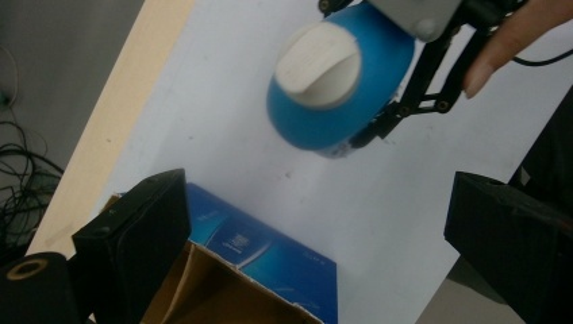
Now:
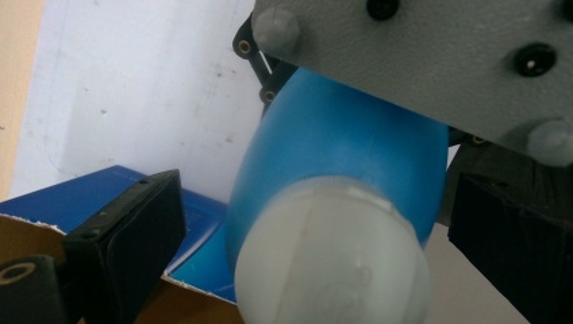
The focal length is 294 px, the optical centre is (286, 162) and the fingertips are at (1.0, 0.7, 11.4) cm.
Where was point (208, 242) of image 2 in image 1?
[266, 253]
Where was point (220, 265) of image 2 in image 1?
[278, 271]
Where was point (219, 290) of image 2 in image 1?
[277, 290]
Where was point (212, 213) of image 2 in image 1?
[268, 235]
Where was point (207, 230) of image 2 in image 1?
[264, 244]
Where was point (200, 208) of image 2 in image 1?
[258, 229]
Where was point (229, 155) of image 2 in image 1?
[285, 188]
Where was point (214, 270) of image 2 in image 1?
[272, 275]
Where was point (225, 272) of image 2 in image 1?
[280, 278]
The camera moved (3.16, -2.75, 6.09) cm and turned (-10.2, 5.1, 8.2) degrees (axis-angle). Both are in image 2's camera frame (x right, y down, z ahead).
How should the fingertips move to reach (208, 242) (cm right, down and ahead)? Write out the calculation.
Same point in image 1: (266, 253)
Lens distortion: small
With the camera's turn undone = (266, 253) rotated by (10.2, -5.1, -8.2) degrees = (250, 202)
Shift in x = 250 − 208 = 42 px
Pixels from centre = 250 − 286 = -36 px
Depth = (focal length × move right − pixels from centre × move ahead) ÷ shift = (294 × 3.16 − (-36) × 6.09) ÷ 42 = (929.04 − (-219.24)) ÷ 42 = 1148.28 ÷ 42 = 27.3 cm
Right of the camera = (x − centre x) × depth ÷ focal length = (208 − 286) × 27.3 ÷ 294 = -7.2 cm
Down from the camera = (y − centre y) × depth ÷ focal length = (242 − 162) × 27.3 ÷ 294 = 7.4 cm
Offset = (right, down, depth) − fingertips = (-7.2, 7.4, 27.3) − (1.0, 0.7, 11.4) = (-8.2, 6.7, 15.9) cm
Between the fingers? no
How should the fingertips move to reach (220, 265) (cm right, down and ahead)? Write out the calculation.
Same point in image 1: (278, 271)
Lens distortion: small
With the camera's turn undone = (278, 271) rotated by (10.2, -5.1, -8.2) degrees = (264, 217)
Shift in y = 217 − 265 = -48 px
Pixels from centre = 217 − 162 = 55 px
Depth = (focal length × move down − pixels from centre × move ahead) ÷ shift = (294 × (-2.75) − 55 × 6.09) ÷ (-48) = (-808.5 − 334.95) ÷ (-48) = -1143.45 ÷ (-48) = 23.8 cm
Right of the camera = (x − centre x) × depth ÷ focal length = (220 − 286) × 23.8 ÷ 294 = -5.3 cm
Down from the camera = (y − centre y) × depth ÷ focal length = (265 − 162) × 23.8 ÷ 294 = 8.3 cm
Offset = (right, down, depth) − fingertips = (-5.3, 8.3, 23.8) − (1.0, 0.7, 11.4) = (-6.3, 7.6, 12.4) cm
Between the fingers? no
